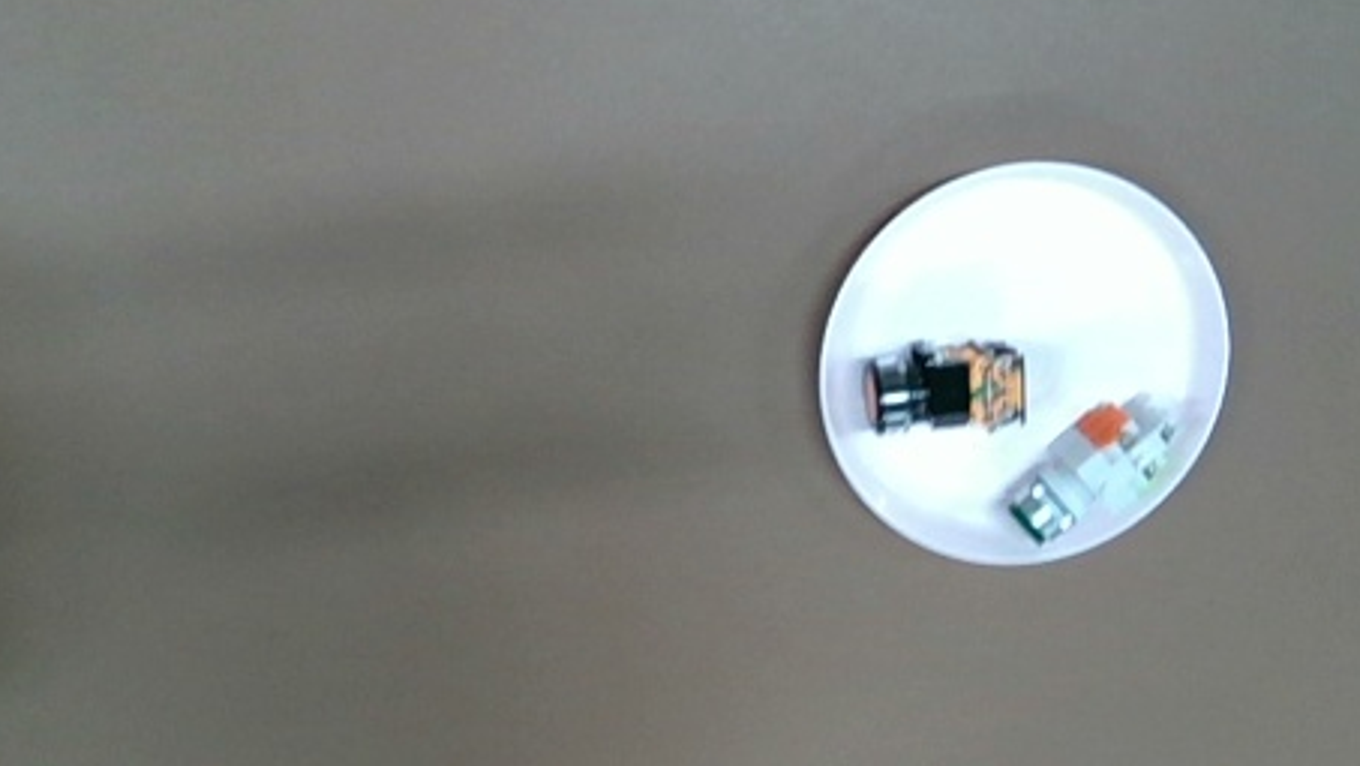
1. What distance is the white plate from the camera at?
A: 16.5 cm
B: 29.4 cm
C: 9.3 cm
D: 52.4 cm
D
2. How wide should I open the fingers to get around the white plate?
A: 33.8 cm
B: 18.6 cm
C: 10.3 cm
B
